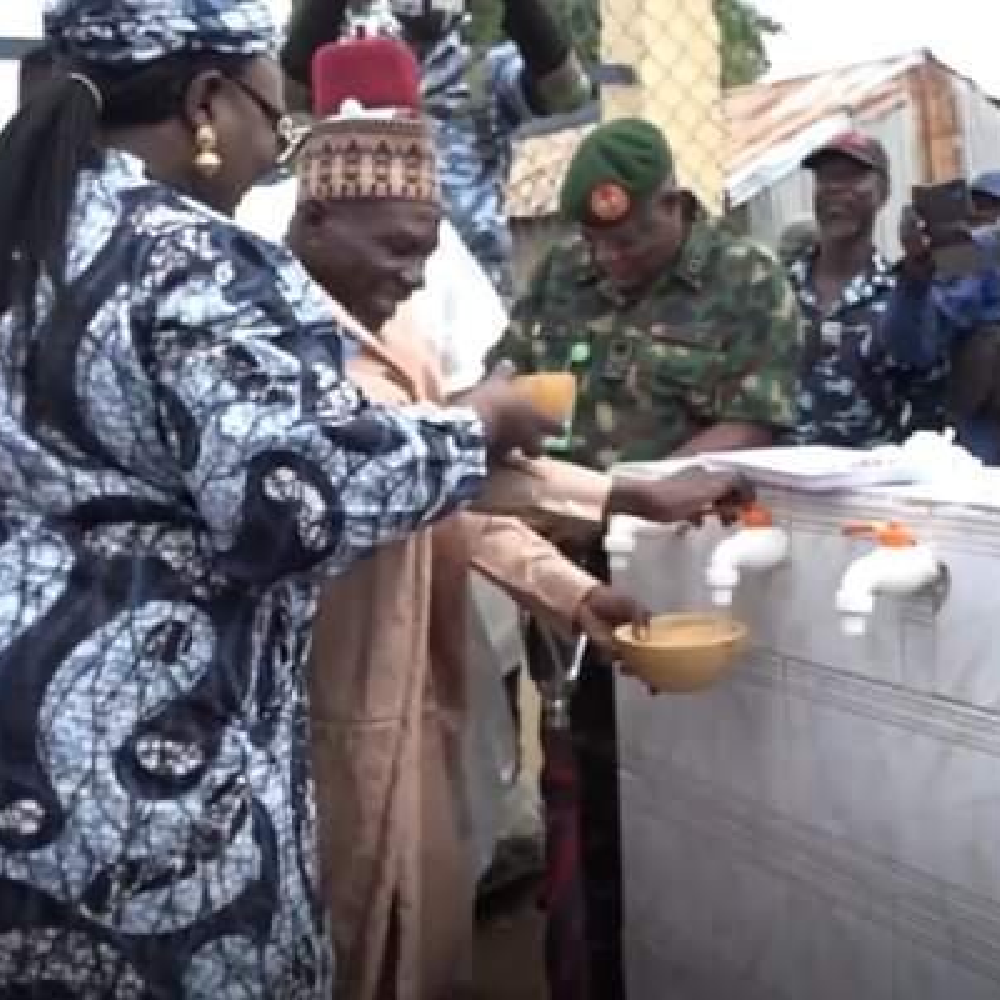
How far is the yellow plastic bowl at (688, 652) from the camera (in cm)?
218.4
